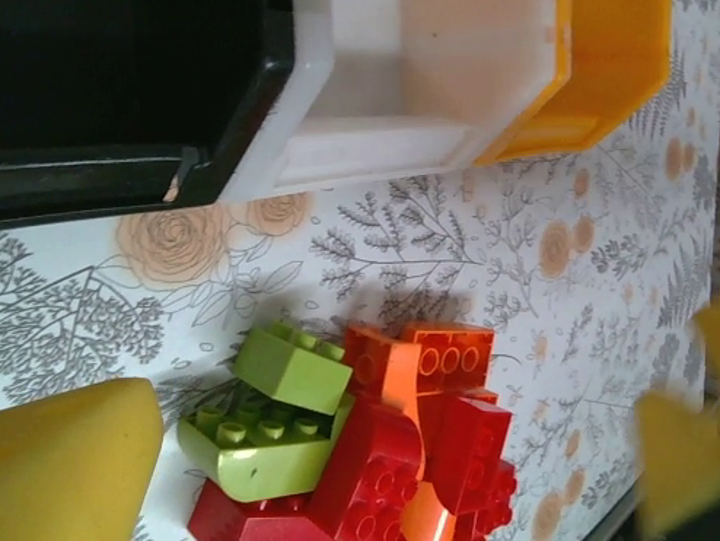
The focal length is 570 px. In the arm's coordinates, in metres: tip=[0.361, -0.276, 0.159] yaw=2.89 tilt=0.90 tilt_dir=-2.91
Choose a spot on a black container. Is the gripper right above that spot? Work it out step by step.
Black container: pixel (127, 22)
Where the gripper would land: (123, 275)
Error right in the picture ~ 0.004 m
Error up in the picture ~ 0.082 m
Picture right, in the arm's axes = (cos(yaw), sin(yaw)) = (cos(2.89), sin(2.89)) = (-0.969, 0.249)
Picture up, in the arm's axes = (-sin(yaw), cos(yaw)) = (-0.249, -0.969)
Move = error right * picture right + error up * picture up = 0.004 * (-0.969, 0.249) + 0.082 * (-0.249, -0.969) = (-0.024, -0.078) m
Target = tip + move = (0.361, -0.276) + (-0.024, -0.078) = (0.337, -0.354) m
Length of the move = sqrt((-0.024)**2 + (-0.078)**2) = 0.082 m
Lined up (within 0.02 m)? 0.082 >= 0.02, so no
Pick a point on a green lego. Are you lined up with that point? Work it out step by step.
Green lego: pixel (296, 366)
Where the gripper would land: (123, 275)
Error right in the picture ~ 0.047 m
Error up in the picture ~ -0.038 m
Picture right, in the arm's axes = (cos(yaw), sin(yaw)) = (cos(2.89), sin(2.89)) = (-0.969, 0.249)
Picture up, in the arm's axes = (-sin(yaw), cos(yaw)) = (-0.249, -0.969)
Move = error right * picture right + error up * picture up = 0.047 * (-0.969, 0.249) + (-0.038) * (-0.249, -0.969) = (-0.036, 0.049) m
Target = tip + move = (0.361, -0.276) + (-0.036, 0.049) = (0.325, -0.227) m
Length of the move = sqrt((-0.036)**2 + 0.049**2) = 0.061 m
Lined up (within 0.02 m)? 0.061 >= 0.02, so no
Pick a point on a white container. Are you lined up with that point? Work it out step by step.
White container: pixel (429, 12)
Where the gripper would land: (123, 275)
Error right in the picture ~ 0.127 m
Error up in the picture ~ 0.102 m
Picture right, in the arm's axes = (cos(yaw), sin(yaw)) = (cos(2.89), sin(2.89)) = (-0.969, 0.249)
Picture up, in the arm's axes = (-sin(yaw), cos(yaw)) = (-0.249, -0.969)
Move = error right * picture right + error up * picture up = 0.127 * (-0.969, 0.249) + 0.102 * (-0.249, -0.969) = (-0.148, -0.067) m
Target = tip + move = (0.361, -0.276) + (-0.148, -0.067) = (0.213, -0.343) m
Length of the move = sqrt((-0.148)**2 + (-0.067)**2) = 0.162 m
Lined up (within 0.02 m)? 0.162 >= 0.02, so no
